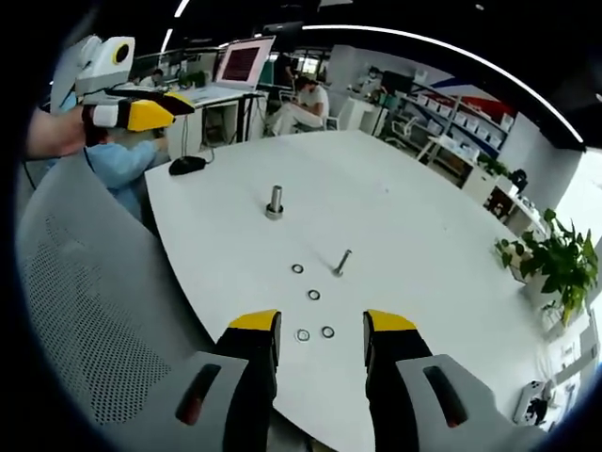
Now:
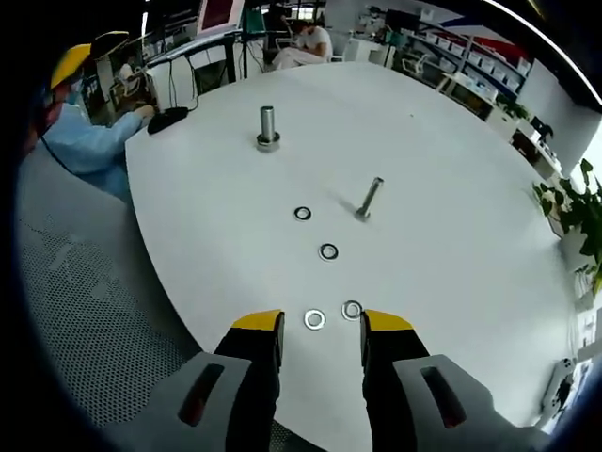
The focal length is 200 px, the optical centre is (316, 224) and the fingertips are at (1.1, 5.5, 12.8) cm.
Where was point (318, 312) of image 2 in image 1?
[304, 331]
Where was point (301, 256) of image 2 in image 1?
[293, 296]
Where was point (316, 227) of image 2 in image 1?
[306, 278]
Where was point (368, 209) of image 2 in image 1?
[341, 269]
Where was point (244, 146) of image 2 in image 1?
[254, 210]
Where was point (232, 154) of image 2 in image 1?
[245, 215]
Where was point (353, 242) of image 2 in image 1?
[330, 290]
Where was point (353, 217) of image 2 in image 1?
[331, 274]
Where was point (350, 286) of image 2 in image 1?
[328, 318]
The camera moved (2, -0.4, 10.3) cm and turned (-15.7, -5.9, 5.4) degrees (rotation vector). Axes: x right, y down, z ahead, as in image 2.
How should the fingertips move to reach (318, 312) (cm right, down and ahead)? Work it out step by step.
Same point in image 1: (304, 331)
Lens distortion: too large to triangulate
Depth ≈ 16.4 cm
Right of the camera ≈ 0.2 cm
Down from the camera ≈ 7.8 cm
Offset = (right, down, depth) - fingertips = (0.2, 7.8, 16.4) - (1.1, 5.5, 12.8) = (-0.9, 2.3, 3.6) cm
If I closed now, would that point be between the fingertips? no
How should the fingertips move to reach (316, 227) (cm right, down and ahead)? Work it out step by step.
Same point in image 1: (306, 278)
Lens distortion: small
Without the rotation = (306, 278) rotated by (15.7, 5.9, -5.4) degrees = (329, 222)
Parallax in x = 329 - 316 = 13 px
Pixels from centre = 329 - 316 = 13 px
Depth = (focal length · move right - pixels from centre · move ahead) / parallax = (200 · 2 - 13 · 10.3) / 13 = (400 - 133.9) / 13 = 266.1 / 13 = 20.5 cm
Right of the camera = (x - centre x) · depth / focal length = (316 - 316) · 20.5 / 200 = 0.0 cm
Down from the camera = (y - centre y) · depth / focal length = (227 - 224) · 20.5 / 200 = 0.3 cm
Offset = (right, down, depth) - fingertips = (0.0, 0.3, 20.5) - (1.1, 5.5, 12.8) = (-1.1, -5.2, 7.7) cm
If I closed now, would that point be between the fingertips? no
